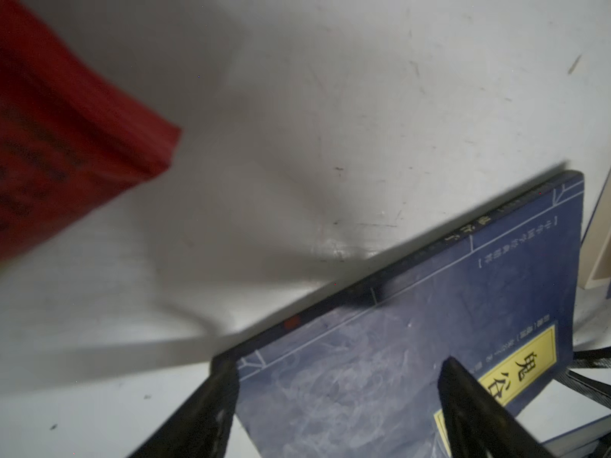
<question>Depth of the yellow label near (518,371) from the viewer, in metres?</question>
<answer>0.15</answer>
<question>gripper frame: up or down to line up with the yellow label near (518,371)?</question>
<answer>down</answer>
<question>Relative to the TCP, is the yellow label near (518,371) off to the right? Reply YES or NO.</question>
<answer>YES.</answer>
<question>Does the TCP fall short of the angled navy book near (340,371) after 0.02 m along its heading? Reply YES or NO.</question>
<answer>NO.</answer>
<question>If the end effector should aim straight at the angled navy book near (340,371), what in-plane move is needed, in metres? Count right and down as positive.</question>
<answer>+0.00, +0.01</answer>
